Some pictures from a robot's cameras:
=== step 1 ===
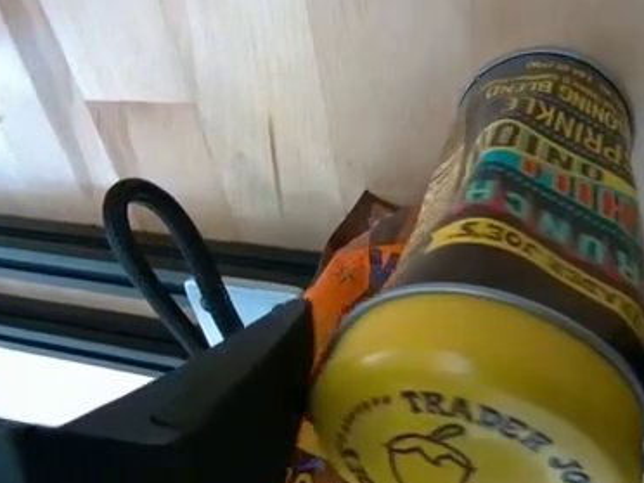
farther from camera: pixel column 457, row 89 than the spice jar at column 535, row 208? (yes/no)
yes

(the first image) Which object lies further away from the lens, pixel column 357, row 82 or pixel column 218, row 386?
pixel column 357, row 82

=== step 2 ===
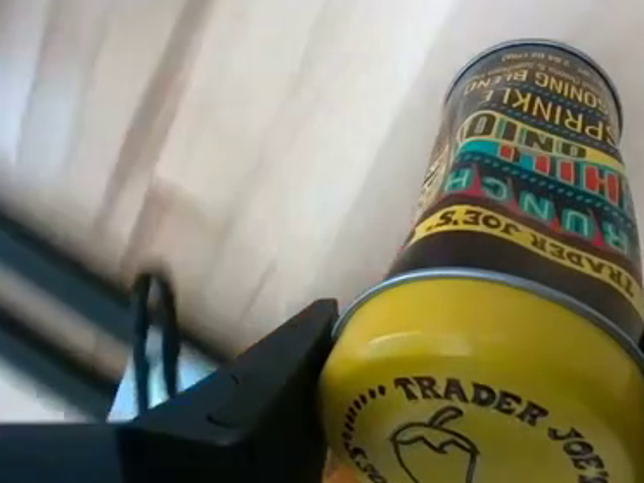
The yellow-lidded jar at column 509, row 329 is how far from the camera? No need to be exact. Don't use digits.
three inches

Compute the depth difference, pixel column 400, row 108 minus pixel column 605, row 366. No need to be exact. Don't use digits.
seven inches

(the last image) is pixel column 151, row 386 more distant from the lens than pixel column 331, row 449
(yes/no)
yes

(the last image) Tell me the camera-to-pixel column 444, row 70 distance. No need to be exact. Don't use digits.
nine inches

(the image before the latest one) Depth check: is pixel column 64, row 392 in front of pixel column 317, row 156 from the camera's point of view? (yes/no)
no

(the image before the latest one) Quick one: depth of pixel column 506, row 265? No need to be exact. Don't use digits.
three inches

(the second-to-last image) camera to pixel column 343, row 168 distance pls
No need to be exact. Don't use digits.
eight inches

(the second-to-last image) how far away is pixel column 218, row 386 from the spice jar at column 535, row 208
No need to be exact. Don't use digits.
two inches

